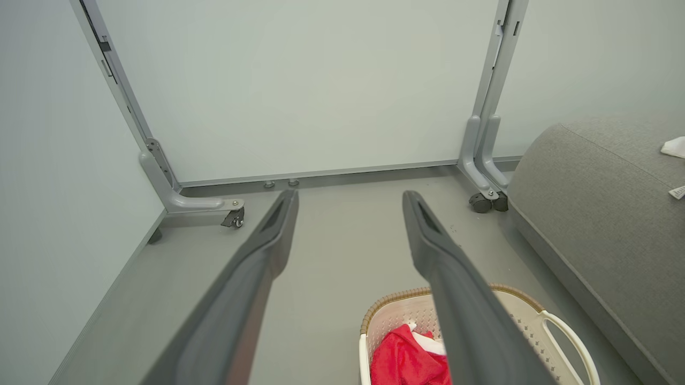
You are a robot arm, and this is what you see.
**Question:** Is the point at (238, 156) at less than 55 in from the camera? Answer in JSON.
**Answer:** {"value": true}

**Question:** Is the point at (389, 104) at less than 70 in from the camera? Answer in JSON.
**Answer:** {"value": true}

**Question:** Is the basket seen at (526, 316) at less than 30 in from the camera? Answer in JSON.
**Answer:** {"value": true}

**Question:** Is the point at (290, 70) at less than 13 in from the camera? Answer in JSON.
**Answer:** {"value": false}

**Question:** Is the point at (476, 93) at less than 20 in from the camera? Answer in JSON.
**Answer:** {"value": false}

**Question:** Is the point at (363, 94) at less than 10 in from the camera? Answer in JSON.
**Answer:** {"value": false}

